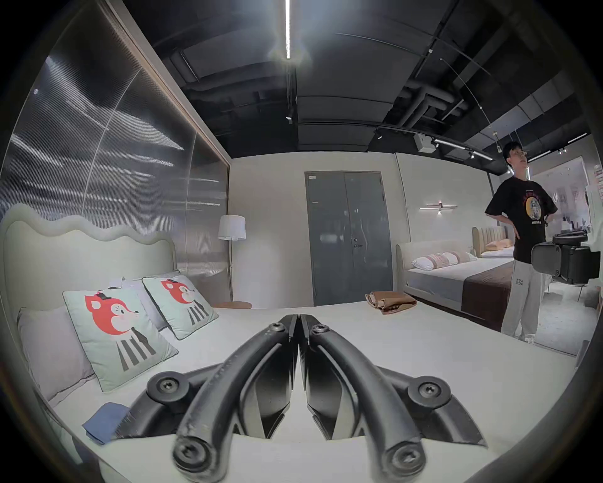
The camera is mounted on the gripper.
> Which one is closer up, the spot at pixel (395, 278) or the spot at pixel (383, 306)?
The nearer one is the spot at pixel (383, 306).
> Report the depth value at the spot at pixel (267, 293).
Roughly 2.85m from the viewpoint.
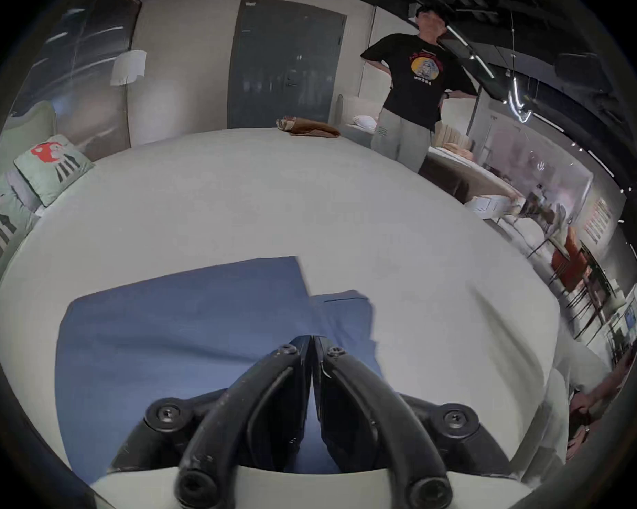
> Which one is closer up, the spot at pixel (266, 88) or the spot at pixel (233, 235)?
The nearer one is the spot at pixel (233, 235).
> Report the depth value at the spot at pixel (222, 124).
Roughly 1.96m from the viewpoint.
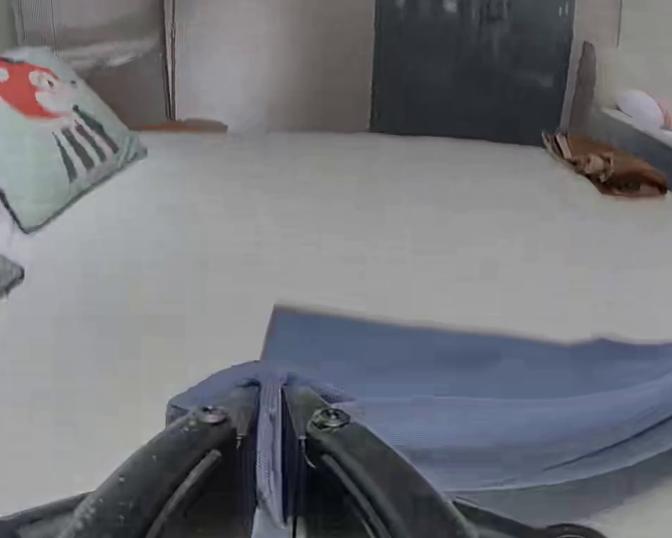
> Which one is closer up, the spot at pixel (425, 84) or the spot at pixel (254, 264)?
The nearer one is the spot at pixel (254, 264).
> Report the depth value at the spot at pixel (46, 25).
Roughly 1.02m from the viewpoint.
